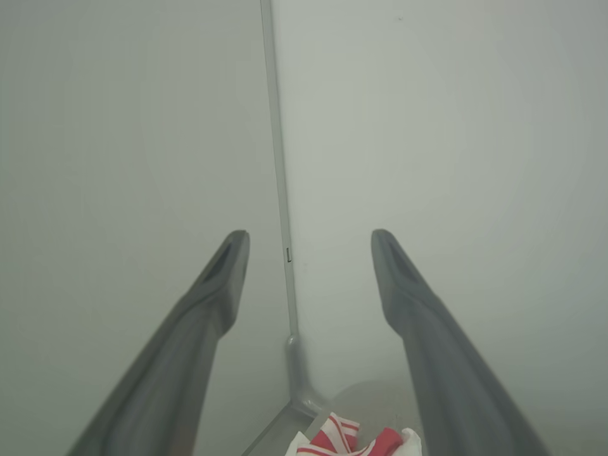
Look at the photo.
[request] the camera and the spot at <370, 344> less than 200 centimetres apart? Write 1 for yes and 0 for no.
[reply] 1
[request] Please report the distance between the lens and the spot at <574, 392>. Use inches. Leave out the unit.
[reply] 19
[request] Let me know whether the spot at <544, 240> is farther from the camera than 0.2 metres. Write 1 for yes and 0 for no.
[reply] 1
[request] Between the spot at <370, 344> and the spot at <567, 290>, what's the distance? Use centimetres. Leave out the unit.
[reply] 39
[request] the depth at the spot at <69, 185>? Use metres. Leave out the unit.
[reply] 0.40
